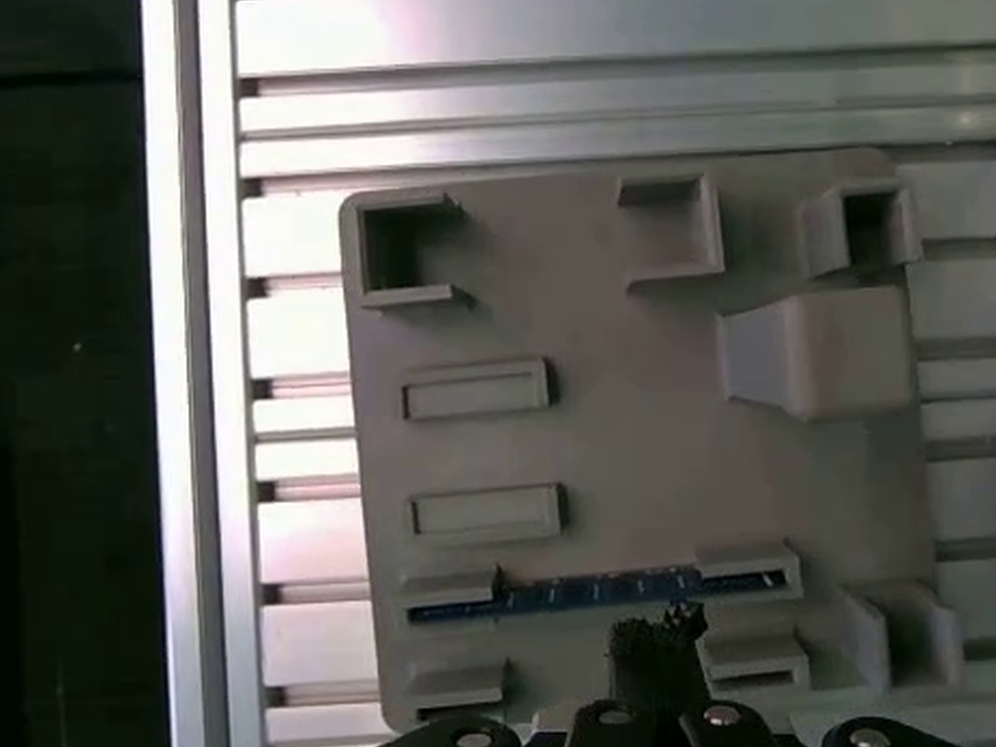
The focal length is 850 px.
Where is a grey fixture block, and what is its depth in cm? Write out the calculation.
Position in the image: (818, 355)
Edges: (809, 294), (821, 418)
Apparent size = √((821 - 809)² + (418 - 294)²) = 125 px
Actual size ≈ 2.8 cm
Distance from the camera = focal length · actual size / apparent size = 850 · 2.8 / 125 = 19.0 cm
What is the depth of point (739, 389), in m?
0.30
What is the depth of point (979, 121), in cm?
33.9
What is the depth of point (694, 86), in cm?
33.7
